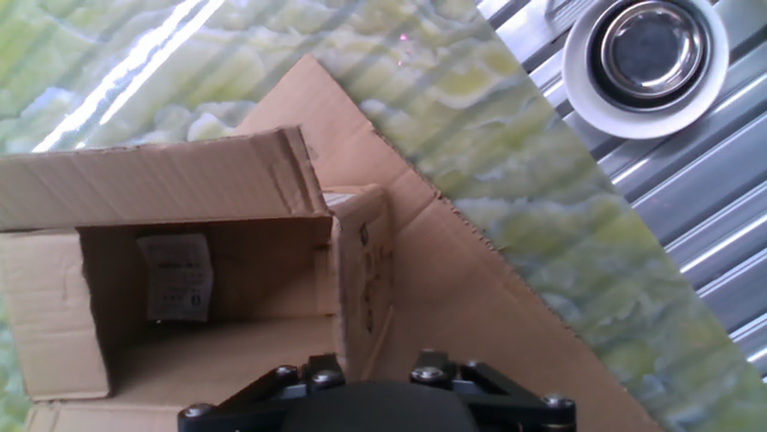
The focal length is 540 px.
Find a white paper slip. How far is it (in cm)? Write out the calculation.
Location: (176, 256)
Endpoints: (172, 236), (183, 319)
Size in the image = sqrt((183 - 172)^2 + (319 - 236)^2) = 84 px
True size ≈ 6.7 cm
Depth = focal length * true size / size in the image = 540 * 6.7 / 84 = 43.1 cm
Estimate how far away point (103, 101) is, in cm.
45.9
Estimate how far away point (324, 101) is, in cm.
40.9
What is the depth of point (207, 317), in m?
0.437
